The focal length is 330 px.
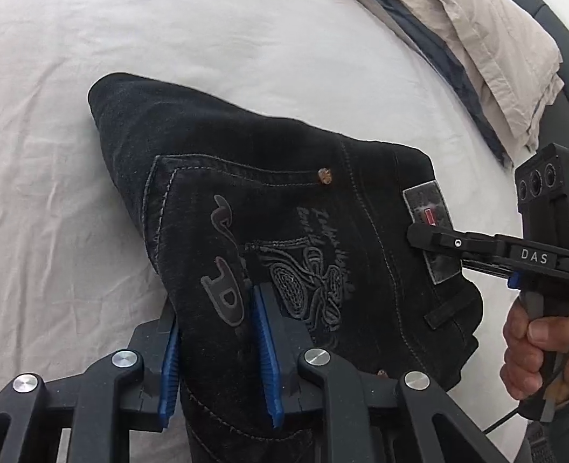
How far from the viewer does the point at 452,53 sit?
0.799 metres

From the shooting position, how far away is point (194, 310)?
0.126 meters

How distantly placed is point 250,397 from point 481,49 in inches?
40.89

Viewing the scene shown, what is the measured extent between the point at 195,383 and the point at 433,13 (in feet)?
3.475

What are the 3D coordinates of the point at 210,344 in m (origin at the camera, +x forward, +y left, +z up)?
(0.124, 0.028, -0.044)

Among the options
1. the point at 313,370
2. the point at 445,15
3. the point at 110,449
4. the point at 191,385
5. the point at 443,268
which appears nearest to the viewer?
the point at 110,449

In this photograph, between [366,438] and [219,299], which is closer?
[366,438]

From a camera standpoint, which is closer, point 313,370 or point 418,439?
point 418,439

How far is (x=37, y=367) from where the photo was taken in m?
0.119

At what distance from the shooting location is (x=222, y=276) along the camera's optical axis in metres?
0.139

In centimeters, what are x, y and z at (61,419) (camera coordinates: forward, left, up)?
(6.2, 5.4, -5.0)

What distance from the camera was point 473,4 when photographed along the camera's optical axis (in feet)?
2.250

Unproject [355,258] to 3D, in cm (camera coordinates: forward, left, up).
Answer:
(21.2, -4.6, -1.7)

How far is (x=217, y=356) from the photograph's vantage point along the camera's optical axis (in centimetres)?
12.4

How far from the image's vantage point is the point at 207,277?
0.445 feet

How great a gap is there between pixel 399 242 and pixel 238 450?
18.2cm

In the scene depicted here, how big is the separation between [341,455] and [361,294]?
15.9 centimetres

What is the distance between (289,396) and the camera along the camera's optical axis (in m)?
0.077

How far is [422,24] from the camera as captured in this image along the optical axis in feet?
2.581

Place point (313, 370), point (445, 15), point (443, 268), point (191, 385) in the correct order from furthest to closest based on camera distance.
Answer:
point (445, 15)
point (443, 268)
point (191, 385)
point (313, 370)

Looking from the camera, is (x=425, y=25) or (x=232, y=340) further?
(x=425, y=25)

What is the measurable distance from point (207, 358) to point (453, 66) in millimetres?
1028

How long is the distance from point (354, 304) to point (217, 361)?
106 millimetres
